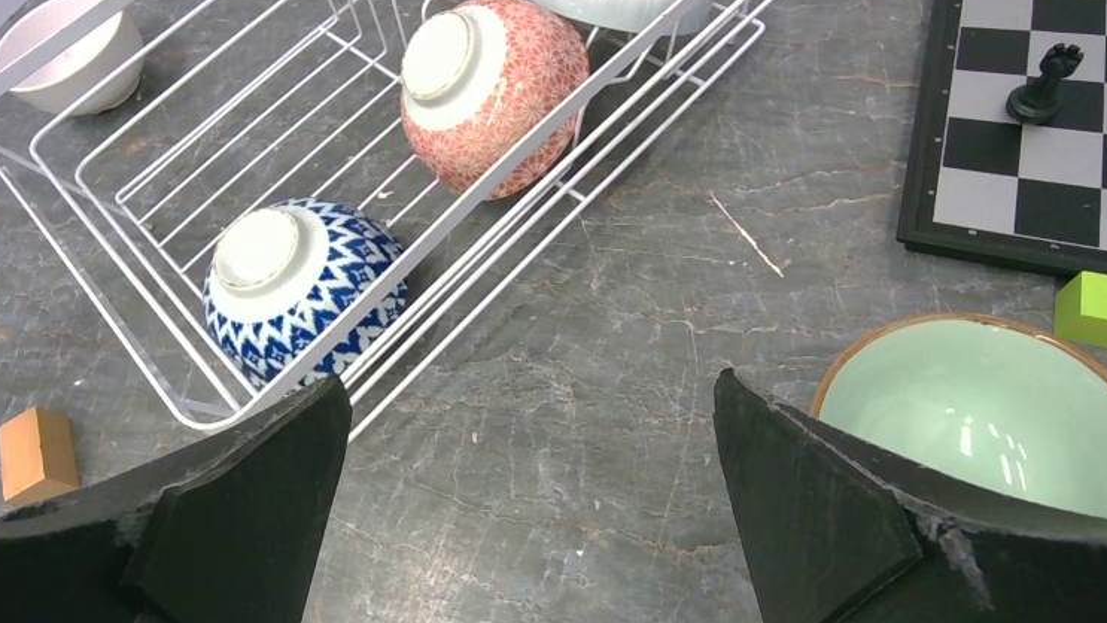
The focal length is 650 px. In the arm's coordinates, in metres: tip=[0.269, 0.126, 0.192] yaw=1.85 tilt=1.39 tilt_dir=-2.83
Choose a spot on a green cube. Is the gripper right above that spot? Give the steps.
Green cube: pixel (1103, 300)
Where the gripper would land: (602, 533)
Offset right in the picture ≈ 0.232 m
Offset up in the picture ≈ 0.088 m
Picture right, in the arm's axes = (cos(yaw), sin(yaw)) = (cos(1.85), sin(1.85)) = (-0.276, 0.961)
Picture up, in the arm's axes = (-sin(yaw), cos(yaw)) = (-0.961, -0.276)
Move = offset right · picture right + offset up · picture up = 0.232 · (-0.276, 0.961) + 0.088 · (-0.961, -0.276) = (-0.149, 0.199) m
Goal = tip + move = (0.269, 0.126) + (-0.149, 0.199) = (0.120, 0.325) m
Distance to move = √((-0.149)² + 0.199²) = 0.249 m
Lined up (within 0.02 m)? 0.249 ≥ 0.02, so no
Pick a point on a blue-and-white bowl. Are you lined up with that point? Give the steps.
Blue-and-white bowl: pixel (304, 254)
Where the gripper would land: (602, 533)
Offset right in the picture ≈ -0.136 m
Offset up in the picture ≈ 0.125 m
Picture right, in the arm's axes = (cos(yaw), sin(yaw)) = (cos(1.85), sin(1.85)) = (-0.276, 0.961)
Picture up, in the arm's axes = (-sin(yaw), cos(yaw)) = (-0.961, -0.276)
Move = offset right · picture right + offset up · picture up = -0.136 · (-0.276, 0.961) + 0.125 · (-0.961, -0.276) = (-0.083, -0.165) m
Goal = tip + move = (0.269, 0.126) + (-0.083, -0.165) = (0.186, -0.039) m
Distance to move = √((-0.083)² + (-0.165)²) = 0.185 m
Lined up (within 0.02 m)? 0.185 ≥ 0.02, so no
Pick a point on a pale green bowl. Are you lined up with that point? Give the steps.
Pale green bowl: pixel (958, 389)
Where the gripper would land: (602, 533)
Offset right in the picture ≈ 0.154 m
Offset up in the picture ≈ 0.045 m
Picture right, in the arm's axes = (cos(yaw), sin(yaw)) = (cos(1.85), sin(1.85)) = (-0.276, 0.961)
Picture up, in the arm's axes = (-sin(yaw), cos(yaw)) = (-0.961, -0.276)
Move = offset right · picture right + offset up · picture up = 0.154 · (-0.276, 0.961) + 0.045 · (-0.961, -0.276) = (-0.086, 0.136) m
Goal = tip + move = (0.269, 0.126) + (-0.086, 0.136) = (0.183, 0.262) m
Distance to move = √((-0.086)² + 0.136²) = 0.161 m
Lined up (within 0.02 m)? 0.161 ≥ 0.02, so no
